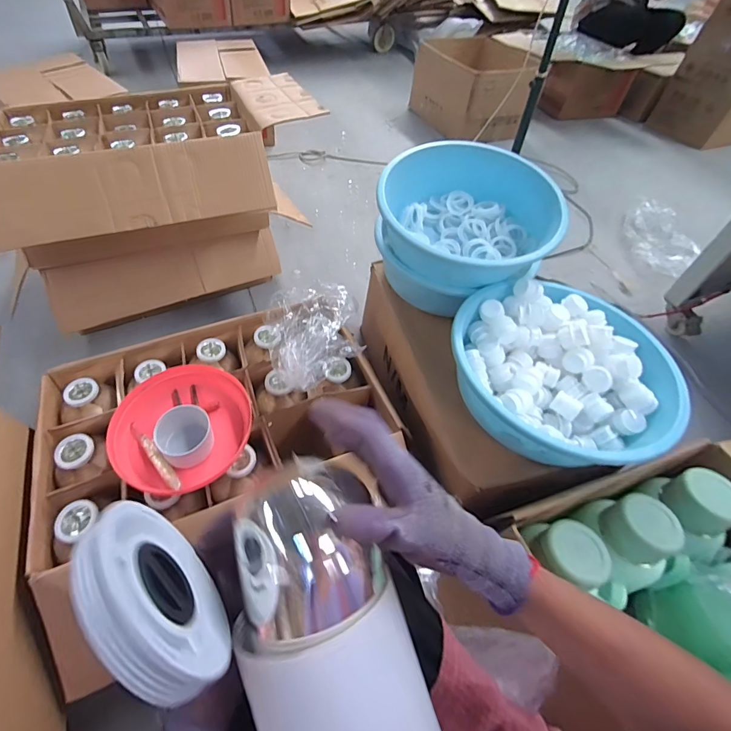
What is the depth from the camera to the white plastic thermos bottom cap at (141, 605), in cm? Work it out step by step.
Edges: (99, 514), (217, 681)
Real size parallel to the image plane: about 14.0 cm
Size in pixels = sqrt((217 - 99)^2 + (681 - 514)^2) = 204 px
Focal length: about 400 px
Depth = focal length * real size / size in pixels = 400 * 14.0 / 204 = 27.5 cm
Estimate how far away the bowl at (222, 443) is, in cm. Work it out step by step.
Edges: (107, 429), (252, 429)
Real size parallel to the image plane: about 25.2 cm
Size in pixels = 252 - 107 = 145 px
Depth = focal length * real size / size in pixels = 400 * 25.2 / 145 = 69.5 cm
